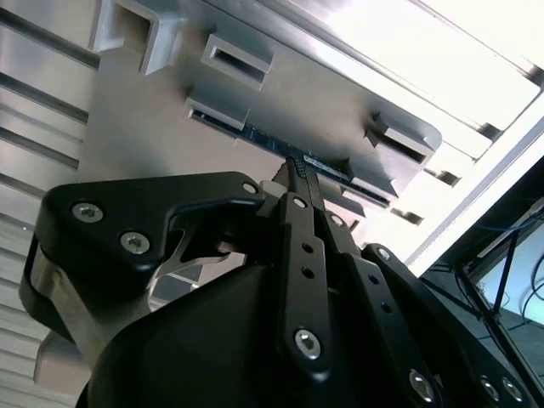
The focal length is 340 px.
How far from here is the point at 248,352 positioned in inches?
2.63

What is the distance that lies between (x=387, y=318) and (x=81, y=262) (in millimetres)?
72

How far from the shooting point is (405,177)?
0.769ft

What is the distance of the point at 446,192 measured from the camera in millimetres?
247

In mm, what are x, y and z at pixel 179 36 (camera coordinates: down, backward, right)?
(-94, -192, -52)

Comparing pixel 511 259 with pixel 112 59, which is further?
pixel 511 259

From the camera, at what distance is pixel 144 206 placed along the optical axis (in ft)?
0.286

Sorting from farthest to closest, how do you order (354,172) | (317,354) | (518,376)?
1. (518,376)
2. (354,172)
3. (317,354)

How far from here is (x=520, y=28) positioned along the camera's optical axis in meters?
0.188

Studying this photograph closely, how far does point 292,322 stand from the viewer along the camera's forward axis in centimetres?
6.9

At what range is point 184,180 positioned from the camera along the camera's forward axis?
104 mm

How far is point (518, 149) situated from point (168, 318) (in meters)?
0.255

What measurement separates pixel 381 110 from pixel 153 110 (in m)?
0.145

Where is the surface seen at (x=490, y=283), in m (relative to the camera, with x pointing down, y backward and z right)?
(0.295, -1.197, 0.790)

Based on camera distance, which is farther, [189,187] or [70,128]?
[70,128]

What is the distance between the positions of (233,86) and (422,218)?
17.2cm

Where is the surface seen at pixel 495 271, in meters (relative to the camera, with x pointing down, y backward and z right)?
(0.247, -1.168, 0.789)

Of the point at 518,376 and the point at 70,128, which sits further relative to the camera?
the point at 518,376

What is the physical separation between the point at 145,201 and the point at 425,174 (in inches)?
8.23

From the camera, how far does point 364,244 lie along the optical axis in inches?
10.63

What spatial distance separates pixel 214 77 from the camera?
0.670 ft

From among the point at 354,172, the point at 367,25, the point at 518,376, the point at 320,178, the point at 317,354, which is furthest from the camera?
the point at 518,376

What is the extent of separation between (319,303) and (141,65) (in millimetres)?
147
